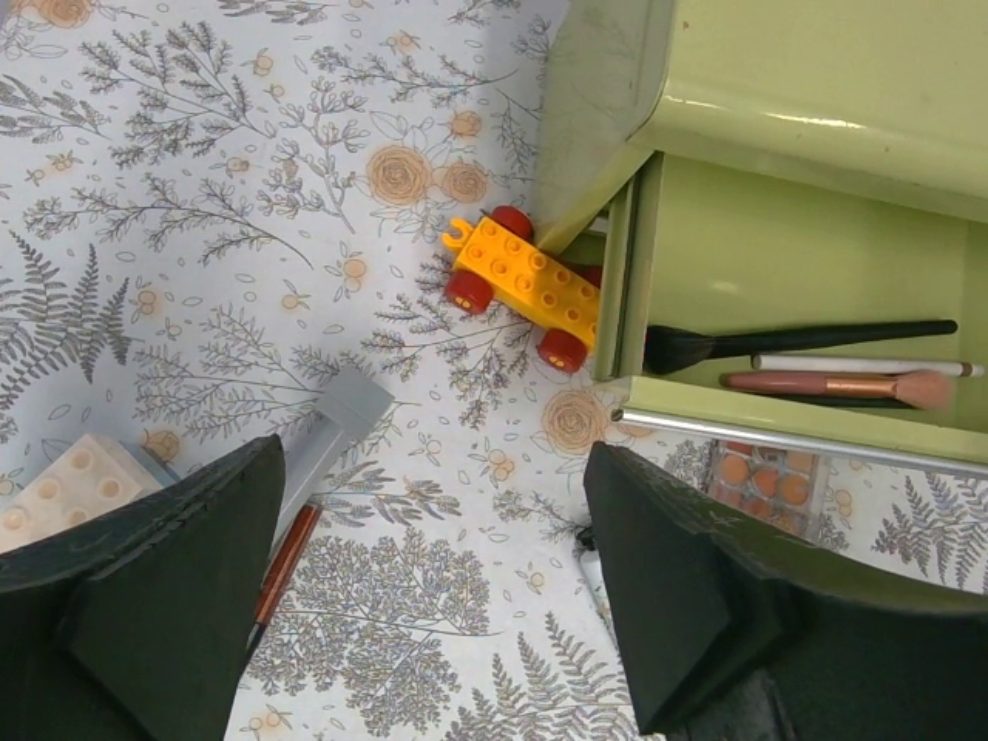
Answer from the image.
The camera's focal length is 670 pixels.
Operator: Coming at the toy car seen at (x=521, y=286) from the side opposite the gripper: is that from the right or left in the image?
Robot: right
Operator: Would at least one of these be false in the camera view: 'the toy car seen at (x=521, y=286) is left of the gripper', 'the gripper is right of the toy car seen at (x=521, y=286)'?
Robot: yes
